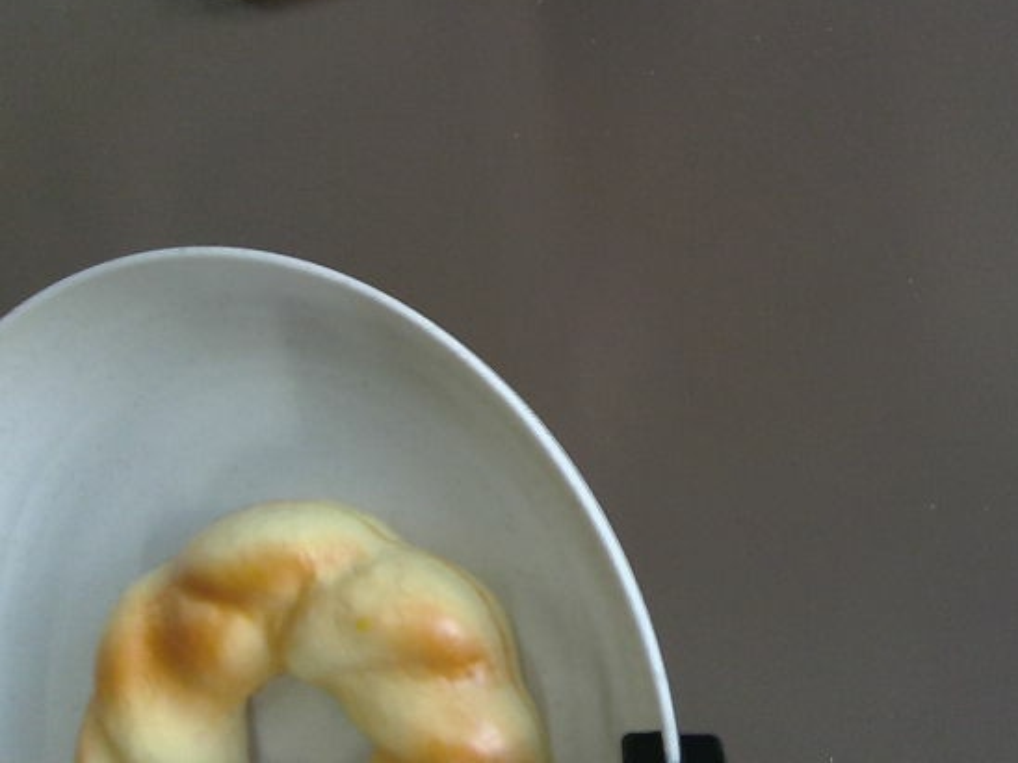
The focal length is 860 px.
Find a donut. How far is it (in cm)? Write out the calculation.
Position in the image: (307, 591)
Edge pixels: (104, 632), (511, 632)
Apparent size = 511 − 104 = 407 px
Actual size ≈ 8.3 cm
Distance = focal length × actual size / apparent size = 860 × 8.3 / 407 = 17.5 cm
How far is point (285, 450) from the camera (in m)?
0.19
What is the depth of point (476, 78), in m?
0.36
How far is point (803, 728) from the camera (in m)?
0.34
